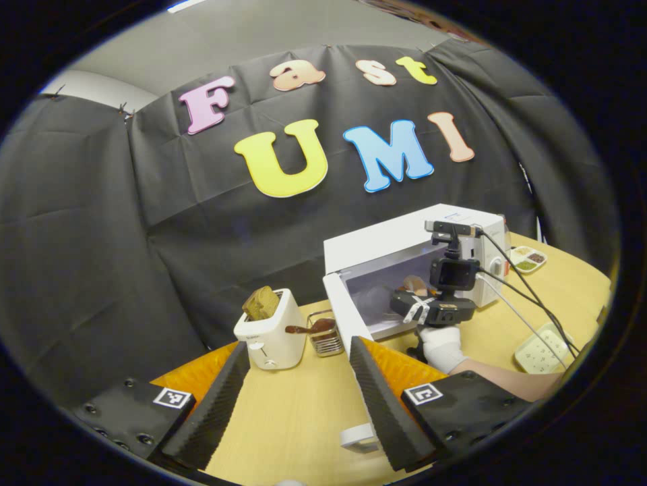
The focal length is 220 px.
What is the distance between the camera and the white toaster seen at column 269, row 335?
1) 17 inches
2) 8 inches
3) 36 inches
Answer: 1
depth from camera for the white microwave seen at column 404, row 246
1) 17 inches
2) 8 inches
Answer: 1
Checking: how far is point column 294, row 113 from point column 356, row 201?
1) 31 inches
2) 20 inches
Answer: 2
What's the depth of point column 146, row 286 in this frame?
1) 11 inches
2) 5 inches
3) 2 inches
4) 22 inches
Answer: 4
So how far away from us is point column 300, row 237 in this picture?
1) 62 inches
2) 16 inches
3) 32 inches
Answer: 3
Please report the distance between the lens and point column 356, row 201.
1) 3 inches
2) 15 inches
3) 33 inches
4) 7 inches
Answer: 3
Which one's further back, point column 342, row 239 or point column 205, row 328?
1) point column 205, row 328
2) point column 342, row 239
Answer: 1
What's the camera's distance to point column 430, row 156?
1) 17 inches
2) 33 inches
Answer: 2
